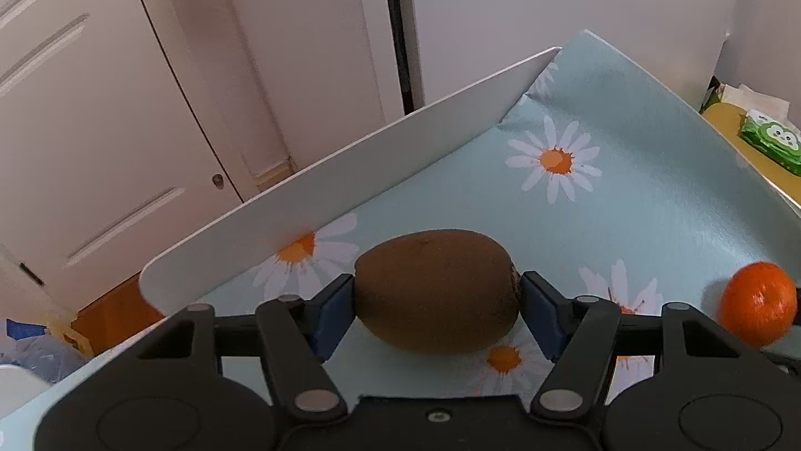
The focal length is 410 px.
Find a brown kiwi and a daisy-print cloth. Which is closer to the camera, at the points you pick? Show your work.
Brown kiwi: pixel (437, 291), depth ≈ 12.7 cm
Daisy-print cloth: pixel (638, 165), depth ≈ 20.6 cm
Compare the depths: 12.7 < 20.6
Closer: brown kiwi
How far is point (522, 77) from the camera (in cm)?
23.4
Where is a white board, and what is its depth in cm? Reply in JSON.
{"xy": [344, 187], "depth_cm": 19.9}
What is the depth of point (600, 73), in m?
0.208
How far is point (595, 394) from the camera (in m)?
0.061
